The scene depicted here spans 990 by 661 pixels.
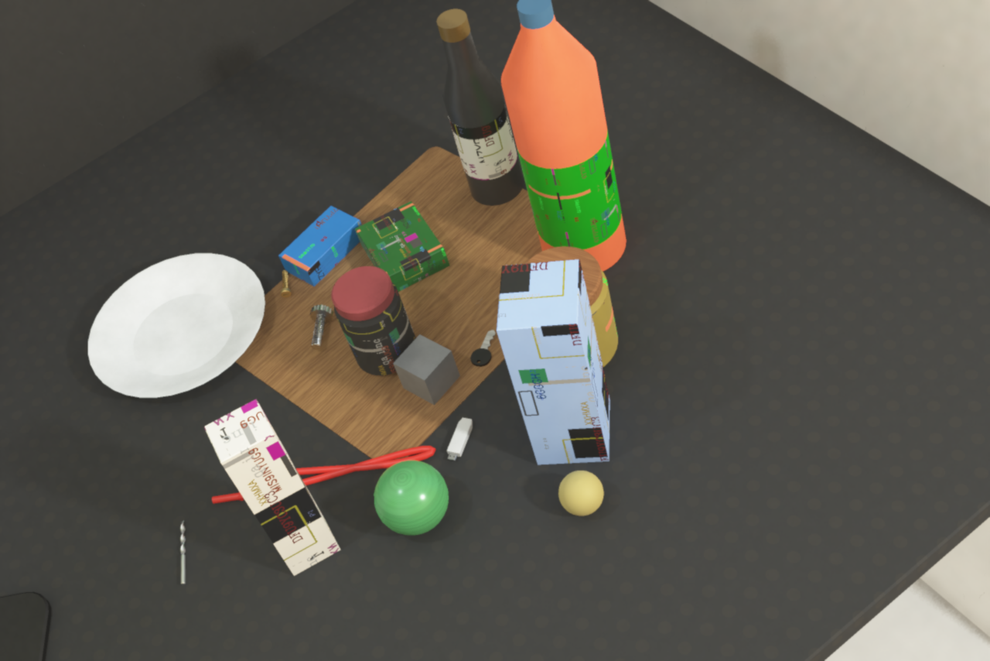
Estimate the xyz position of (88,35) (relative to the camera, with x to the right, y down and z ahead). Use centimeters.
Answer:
(-47.4, -34.3, 151.1)

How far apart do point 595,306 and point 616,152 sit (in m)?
0.307

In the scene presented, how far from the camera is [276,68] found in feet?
5.425

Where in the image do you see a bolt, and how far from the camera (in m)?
(320, 320), 1.342 m

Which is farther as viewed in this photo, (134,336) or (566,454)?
(134,336)

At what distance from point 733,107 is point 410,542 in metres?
0.620

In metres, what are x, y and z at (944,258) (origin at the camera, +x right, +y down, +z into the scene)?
(0.436, -0.070, 1.258)

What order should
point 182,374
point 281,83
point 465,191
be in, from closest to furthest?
point 182,374 → point 465,191 → point 281,83

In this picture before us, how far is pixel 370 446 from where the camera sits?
1.248 m

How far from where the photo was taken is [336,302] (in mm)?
1233

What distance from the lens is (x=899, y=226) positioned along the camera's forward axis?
1.294 metres

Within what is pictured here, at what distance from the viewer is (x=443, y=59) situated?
5.245 feet

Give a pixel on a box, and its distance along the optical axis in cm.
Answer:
(321, 246), 139.4 cm

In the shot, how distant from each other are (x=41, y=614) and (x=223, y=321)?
1.169 feet

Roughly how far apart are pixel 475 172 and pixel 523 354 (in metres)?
0.372

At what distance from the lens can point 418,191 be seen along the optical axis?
145.8 cm

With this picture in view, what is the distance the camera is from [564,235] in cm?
128.7

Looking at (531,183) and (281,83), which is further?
(281,83)

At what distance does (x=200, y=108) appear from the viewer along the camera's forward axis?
1632 mm
